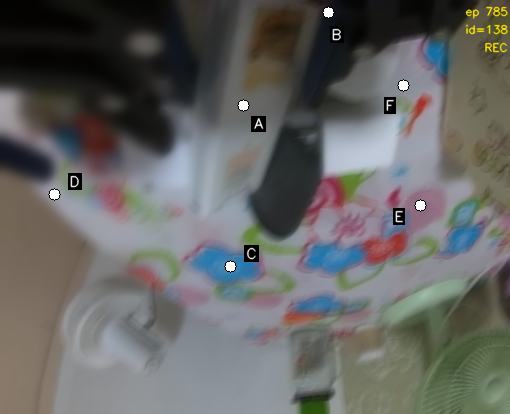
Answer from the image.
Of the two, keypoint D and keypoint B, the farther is keypoint D.
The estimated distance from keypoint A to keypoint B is 5.1 centimetres.
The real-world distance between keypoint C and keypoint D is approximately 19.7 centimetres.
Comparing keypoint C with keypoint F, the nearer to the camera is keypoint F.
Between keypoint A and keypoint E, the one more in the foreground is keypoint A.
